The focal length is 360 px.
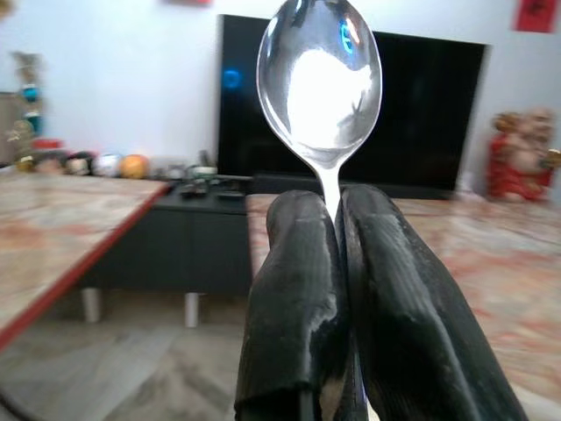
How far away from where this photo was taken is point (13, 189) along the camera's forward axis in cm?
79.9

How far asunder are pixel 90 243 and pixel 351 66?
0.50 m

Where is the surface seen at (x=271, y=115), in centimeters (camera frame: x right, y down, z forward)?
(-0.3, -2.9, 11.0)

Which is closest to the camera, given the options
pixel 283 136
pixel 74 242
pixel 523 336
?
pixel 283 136

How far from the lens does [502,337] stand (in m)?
0.36

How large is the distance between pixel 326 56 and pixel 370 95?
0.75 inches

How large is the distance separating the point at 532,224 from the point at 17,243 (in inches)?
39.53

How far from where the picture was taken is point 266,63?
11.1cm

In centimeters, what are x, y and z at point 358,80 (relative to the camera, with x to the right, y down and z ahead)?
(2.5, -4.2, 11.5)

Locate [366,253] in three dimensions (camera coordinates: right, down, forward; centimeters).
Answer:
(1.6, 0.8, 6.7)

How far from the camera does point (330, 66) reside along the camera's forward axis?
0.11 m

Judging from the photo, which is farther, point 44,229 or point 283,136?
point 44,229

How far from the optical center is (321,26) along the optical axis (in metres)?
0.11

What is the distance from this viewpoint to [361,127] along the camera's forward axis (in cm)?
11.4

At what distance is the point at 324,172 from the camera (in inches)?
4.19

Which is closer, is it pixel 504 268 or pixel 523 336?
pixel 523 336

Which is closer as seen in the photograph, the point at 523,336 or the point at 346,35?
the point at 346,35

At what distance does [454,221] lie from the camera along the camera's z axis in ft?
2.59

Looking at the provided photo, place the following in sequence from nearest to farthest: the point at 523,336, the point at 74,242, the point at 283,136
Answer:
the point at 283,136
the point at 523,336
the point at 74,242

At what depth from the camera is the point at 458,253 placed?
577mm

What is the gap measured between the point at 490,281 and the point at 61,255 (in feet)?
1.91

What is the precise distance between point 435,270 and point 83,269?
489 millimetres

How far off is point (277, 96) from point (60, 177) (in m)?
0.95
